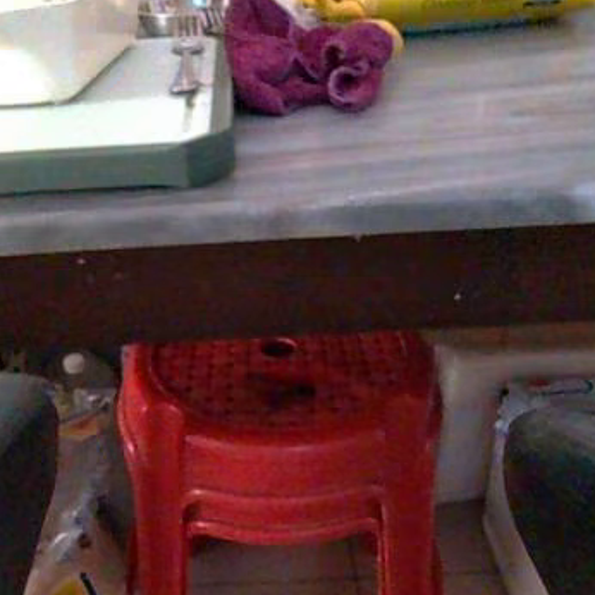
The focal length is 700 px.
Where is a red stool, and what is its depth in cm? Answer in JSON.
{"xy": [300, 439], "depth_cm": 57.4}
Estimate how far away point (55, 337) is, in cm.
40.0
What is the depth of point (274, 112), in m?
0.420
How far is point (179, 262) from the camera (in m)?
0.371
